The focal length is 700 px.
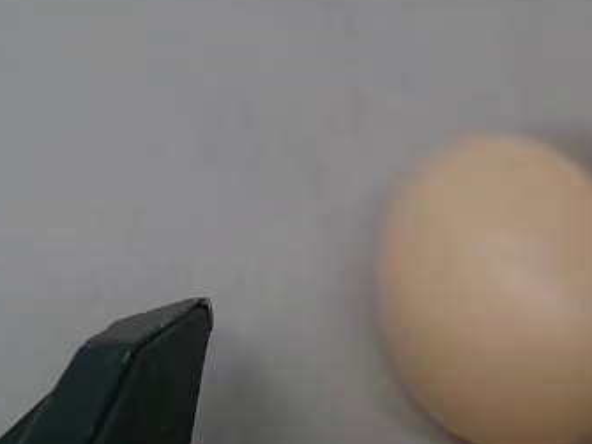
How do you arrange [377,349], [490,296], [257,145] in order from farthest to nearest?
1. [257,145]
2. [377,349]
3. [490,296]

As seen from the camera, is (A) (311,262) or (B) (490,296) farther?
(A) (311,262)

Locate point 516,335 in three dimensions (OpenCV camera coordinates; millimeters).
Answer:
(31, 16, 95)

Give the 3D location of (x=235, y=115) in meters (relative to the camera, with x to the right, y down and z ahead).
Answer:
(-0.012, -0.022, 0.152)

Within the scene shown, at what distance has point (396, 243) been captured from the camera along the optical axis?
0.358 ft

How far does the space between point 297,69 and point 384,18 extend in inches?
1.15

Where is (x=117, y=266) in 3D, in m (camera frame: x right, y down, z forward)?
(-0.031, 0.008, 0.127)

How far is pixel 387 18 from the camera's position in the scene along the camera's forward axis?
175 millimetres

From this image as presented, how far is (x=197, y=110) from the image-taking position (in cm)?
15.2

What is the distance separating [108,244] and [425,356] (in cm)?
6.1

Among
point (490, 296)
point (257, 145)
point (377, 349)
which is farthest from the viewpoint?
point (257, 145)

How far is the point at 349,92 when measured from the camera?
15.8 centimetres

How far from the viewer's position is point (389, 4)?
0.583 feet

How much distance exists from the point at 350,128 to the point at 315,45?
0.088 ft

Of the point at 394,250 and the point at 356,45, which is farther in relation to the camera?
the point at 356,45

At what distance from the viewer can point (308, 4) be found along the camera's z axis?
176 mm

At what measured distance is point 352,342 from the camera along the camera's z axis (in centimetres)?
11.8

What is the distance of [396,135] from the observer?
151 millimetres

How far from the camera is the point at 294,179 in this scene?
14.2cm

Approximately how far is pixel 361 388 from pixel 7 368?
5.6 centimetres

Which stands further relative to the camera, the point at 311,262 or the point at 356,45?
the point at 356,45

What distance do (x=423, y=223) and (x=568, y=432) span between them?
0.038 m

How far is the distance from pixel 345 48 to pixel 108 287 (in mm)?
81
